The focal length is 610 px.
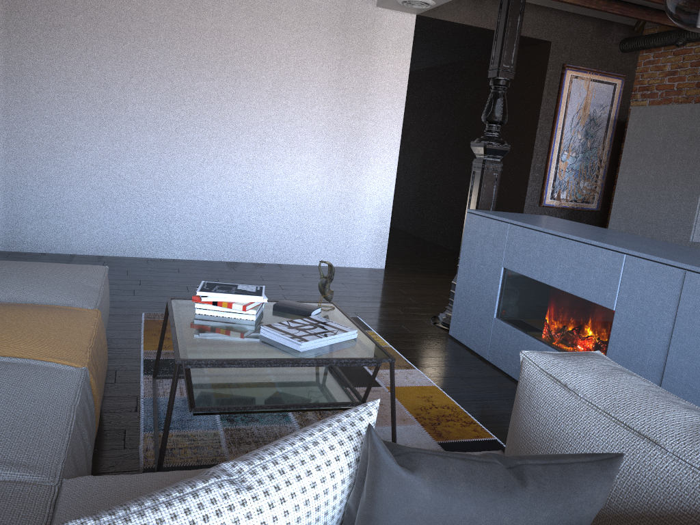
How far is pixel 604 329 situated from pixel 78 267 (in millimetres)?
2587

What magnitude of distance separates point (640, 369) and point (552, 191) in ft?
14.0

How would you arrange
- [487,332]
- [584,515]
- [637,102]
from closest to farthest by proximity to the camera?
[584,515]
[487,332]
[637,102]

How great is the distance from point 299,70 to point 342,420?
4963 mm

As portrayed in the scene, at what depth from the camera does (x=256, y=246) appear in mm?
5610

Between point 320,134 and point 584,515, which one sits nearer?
point 584,515

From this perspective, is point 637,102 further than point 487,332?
Yes

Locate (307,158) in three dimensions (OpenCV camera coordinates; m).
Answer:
(-0.39, -1.00, 5.59)

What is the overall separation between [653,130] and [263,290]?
434 centimetres

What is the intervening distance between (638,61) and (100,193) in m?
5.59

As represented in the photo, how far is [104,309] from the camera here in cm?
285

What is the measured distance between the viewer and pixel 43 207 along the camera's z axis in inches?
196

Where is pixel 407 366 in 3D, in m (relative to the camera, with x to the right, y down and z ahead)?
(0.31, 0.54, 3.28)

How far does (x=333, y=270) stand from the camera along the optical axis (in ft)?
8.77

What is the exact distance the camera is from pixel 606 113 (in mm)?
6440

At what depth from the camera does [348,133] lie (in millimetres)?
5659

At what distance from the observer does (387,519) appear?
76 cm

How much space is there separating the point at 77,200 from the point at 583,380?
4.66m

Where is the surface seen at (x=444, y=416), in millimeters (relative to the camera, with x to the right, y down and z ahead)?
(421, 668, 2696)

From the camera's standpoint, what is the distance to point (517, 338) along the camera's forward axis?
10.7 feet

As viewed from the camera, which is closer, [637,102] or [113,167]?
[113,167]

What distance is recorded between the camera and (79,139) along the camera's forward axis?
16.3 feet

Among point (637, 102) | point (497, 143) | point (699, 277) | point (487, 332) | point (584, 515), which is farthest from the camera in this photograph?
point (637, 102)
